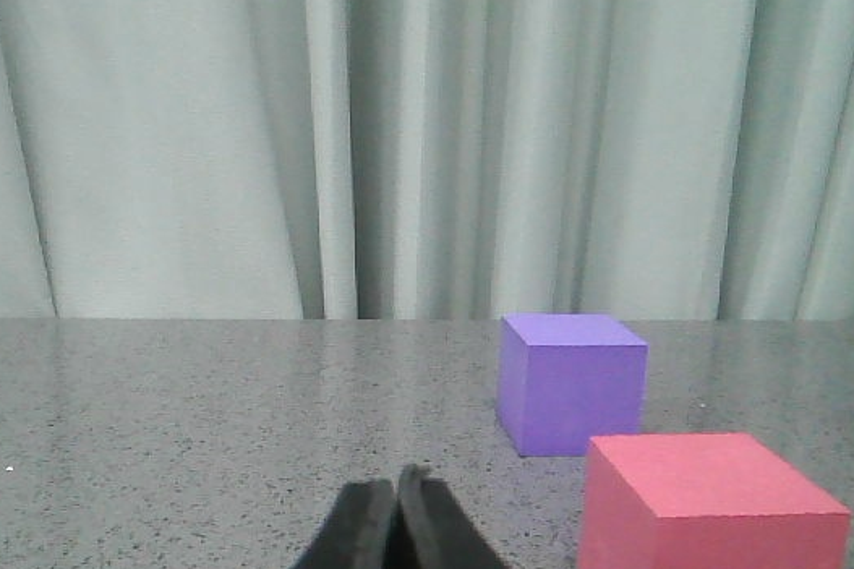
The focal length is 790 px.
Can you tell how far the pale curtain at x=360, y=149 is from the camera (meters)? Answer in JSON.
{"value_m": 0.65}
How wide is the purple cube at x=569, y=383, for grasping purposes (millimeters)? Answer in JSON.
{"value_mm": 81}
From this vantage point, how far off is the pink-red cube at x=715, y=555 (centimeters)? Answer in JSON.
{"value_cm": 24}
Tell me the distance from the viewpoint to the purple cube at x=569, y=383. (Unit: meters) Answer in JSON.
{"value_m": 0.40}
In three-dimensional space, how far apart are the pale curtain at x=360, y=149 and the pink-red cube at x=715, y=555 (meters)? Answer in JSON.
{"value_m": 0.48}
